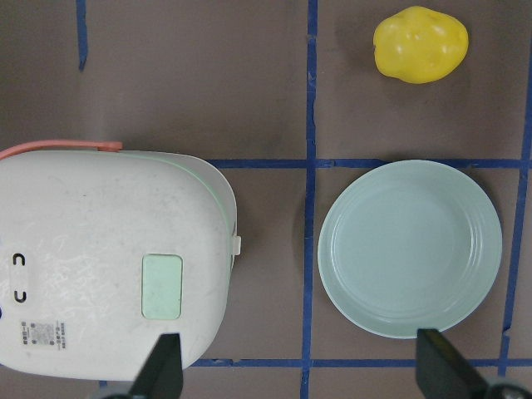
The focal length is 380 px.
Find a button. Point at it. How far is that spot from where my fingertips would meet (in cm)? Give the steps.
Where the fingertips would meet: at (297, 341), depth ≈ 16.0 cm
Button: at (161, 269), depth ≈ 25.3 cm
Ahead = object depth − fingertip depth = 25.3 − 16.0 = 9.3 cm
Right of the fingertips ≈ -8.3 cm
Down from the fingertips ≈ -1.2 cm
Total distance = √(ahead² + right² + down²) = √(9.3² + (-8.3)² + (-1.2)²) = 12.5 cm
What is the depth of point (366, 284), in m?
0.438
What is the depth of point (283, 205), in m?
0.435
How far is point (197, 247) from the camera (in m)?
0.255
